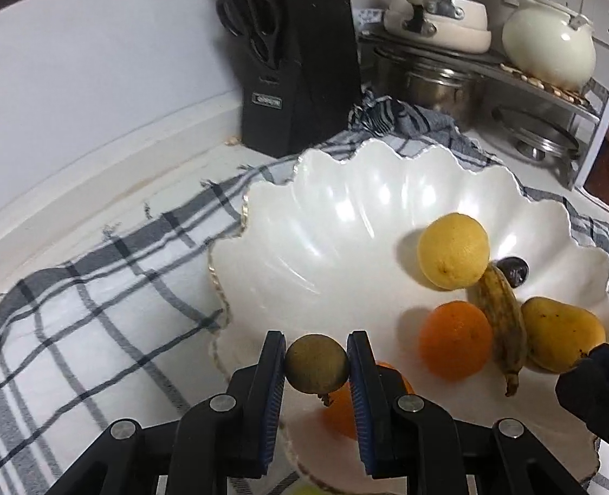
Prompt: At what distance from the camera does the white tabletop at x=103, y=219 appear in cm?
Response: about 31.0 cm

Prompt: Work out how far the brownish round fruit at x=317, y=364 is from the camera's viewpoint. Give it in cm.
Response: about 10.8 cm

Prompt: Range to the lemon at x=453, y=250 in cm?
Response: about 20.8 cm

